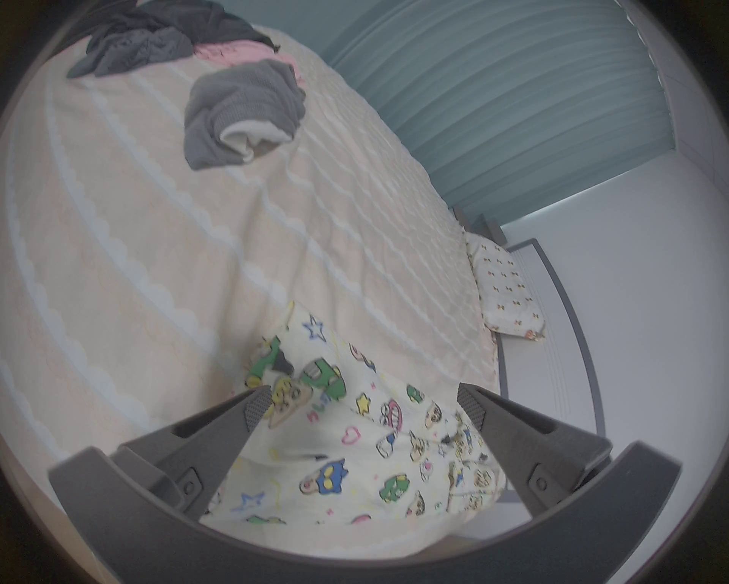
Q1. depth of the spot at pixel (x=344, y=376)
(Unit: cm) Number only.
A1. 18.5

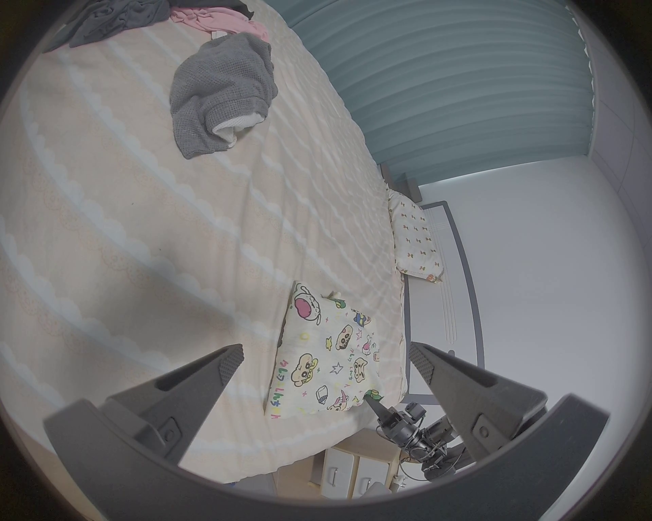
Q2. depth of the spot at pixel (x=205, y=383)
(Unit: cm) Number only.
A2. 5.4

